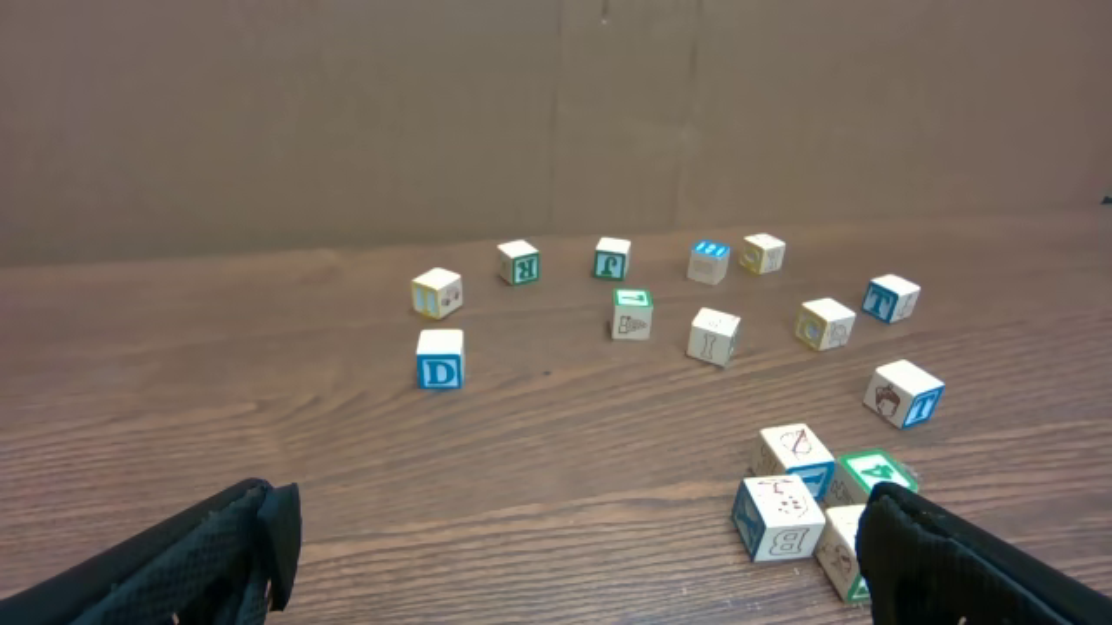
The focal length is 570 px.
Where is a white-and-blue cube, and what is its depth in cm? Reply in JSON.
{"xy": [442, 341], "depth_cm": 38.7}
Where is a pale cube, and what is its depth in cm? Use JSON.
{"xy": [716, 327], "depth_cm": 41.8}
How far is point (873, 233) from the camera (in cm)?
67.5
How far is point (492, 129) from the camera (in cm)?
57.0
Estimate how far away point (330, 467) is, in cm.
32.4
